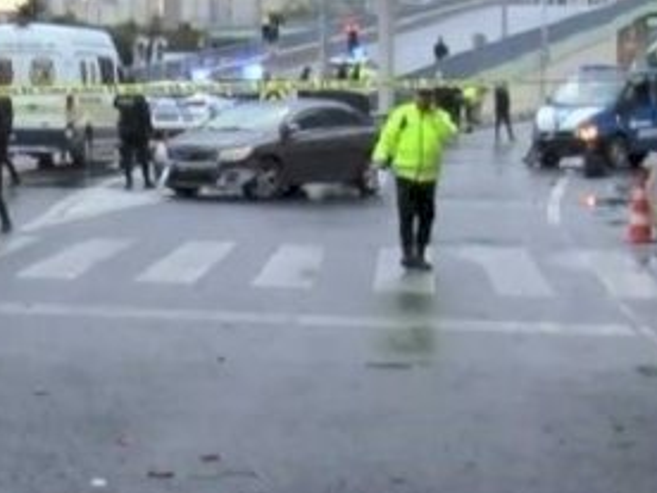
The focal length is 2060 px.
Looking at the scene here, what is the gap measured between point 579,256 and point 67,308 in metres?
6.83

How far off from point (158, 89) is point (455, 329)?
25499mm

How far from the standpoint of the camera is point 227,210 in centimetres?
2551

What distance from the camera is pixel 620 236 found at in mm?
22602

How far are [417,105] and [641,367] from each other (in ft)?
21.3

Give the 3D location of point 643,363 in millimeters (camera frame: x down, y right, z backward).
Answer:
(692, 1871, -12368)

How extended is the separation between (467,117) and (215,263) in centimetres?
4752

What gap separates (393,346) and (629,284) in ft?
15.9

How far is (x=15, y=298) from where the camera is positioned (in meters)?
15.3

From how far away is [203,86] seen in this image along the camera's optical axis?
3799cm

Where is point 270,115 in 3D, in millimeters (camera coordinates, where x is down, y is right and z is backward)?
(-1828, -815, -28712)

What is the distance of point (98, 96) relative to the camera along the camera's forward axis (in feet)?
124

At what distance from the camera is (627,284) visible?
17264mm

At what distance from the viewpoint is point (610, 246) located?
2129 centimetres

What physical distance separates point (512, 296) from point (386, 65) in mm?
39035

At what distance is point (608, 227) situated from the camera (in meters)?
24.1

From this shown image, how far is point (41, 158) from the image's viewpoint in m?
37.5

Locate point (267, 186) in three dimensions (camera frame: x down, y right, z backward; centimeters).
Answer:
(-81, -83, -2811)
